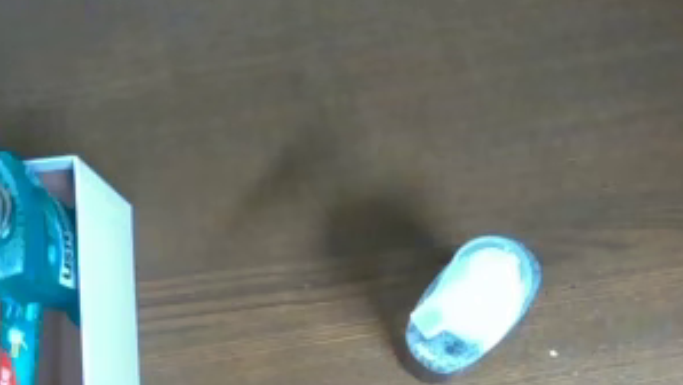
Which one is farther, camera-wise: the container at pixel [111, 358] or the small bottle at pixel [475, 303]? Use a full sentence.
Of the container at pixel [111, 358] and the small bottle at pixel [475, 303], the one sitting further away is the container.
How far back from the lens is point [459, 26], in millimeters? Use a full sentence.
Point [459, 26] has a depth from the camera of 544 millimeters.
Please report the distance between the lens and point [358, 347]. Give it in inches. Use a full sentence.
The camera sees point [358, 347] at a depth of 18.7 inches.
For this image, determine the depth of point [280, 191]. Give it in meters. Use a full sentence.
From the lens, point [280, 191] is about 0.512 meters away.
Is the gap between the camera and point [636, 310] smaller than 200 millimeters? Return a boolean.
False
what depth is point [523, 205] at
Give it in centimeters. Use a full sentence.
The distance from the camera to point [523, 205] is 49.8 centimeters.
